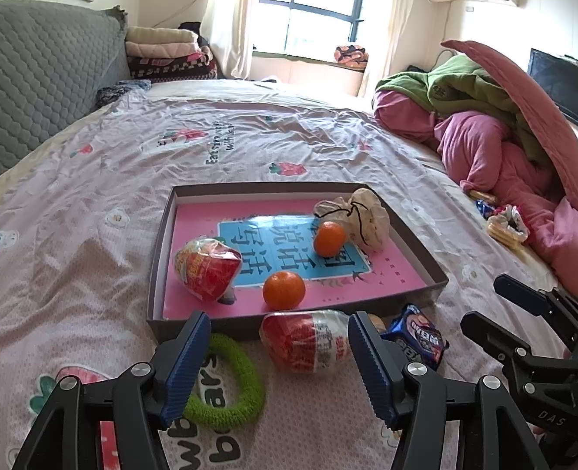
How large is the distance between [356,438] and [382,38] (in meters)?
3.30

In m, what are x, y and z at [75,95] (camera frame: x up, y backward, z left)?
(0.577, -0.715, 0.855)

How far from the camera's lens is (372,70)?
2506 mm

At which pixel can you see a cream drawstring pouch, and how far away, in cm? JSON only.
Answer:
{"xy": [358, 219], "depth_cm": 31.9}

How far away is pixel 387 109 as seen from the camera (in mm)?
903

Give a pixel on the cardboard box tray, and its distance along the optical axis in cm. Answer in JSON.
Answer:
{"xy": [417, 252], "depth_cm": 31.3}

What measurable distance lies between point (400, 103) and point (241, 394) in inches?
41.30

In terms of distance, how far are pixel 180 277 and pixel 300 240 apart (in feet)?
0.51

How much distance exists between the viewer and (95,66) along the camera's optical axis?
83.2 cm

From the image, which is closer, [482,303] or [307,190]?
[482,303]

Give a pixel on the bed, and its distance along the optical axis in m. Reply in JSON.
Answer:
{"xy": [69, 252], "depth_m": 0.240}

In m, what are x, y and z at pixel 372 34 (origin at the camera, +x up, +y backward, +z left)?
(2.356, -2.384, -0.991)

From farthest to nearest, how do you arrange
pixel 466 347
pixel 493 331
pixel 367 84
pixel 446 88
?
pixel 367 84 → pixel 446 88 → pixel 466 347 → pixel 493 331

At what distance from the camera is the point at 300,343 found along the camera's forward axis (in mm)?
171

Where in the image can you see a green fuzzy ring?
(228,383)

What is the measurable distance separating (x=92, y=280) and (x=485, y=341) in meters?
0.35

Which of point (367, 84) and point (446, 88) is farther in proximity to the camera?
point (367, 84)

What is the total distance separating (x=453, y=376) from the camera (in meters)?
0.20

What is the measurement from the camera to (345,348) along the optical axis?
6.99 inches

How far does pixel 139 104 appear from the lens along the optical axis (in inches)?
30.62

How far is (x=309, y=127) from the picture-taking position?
2.347ft
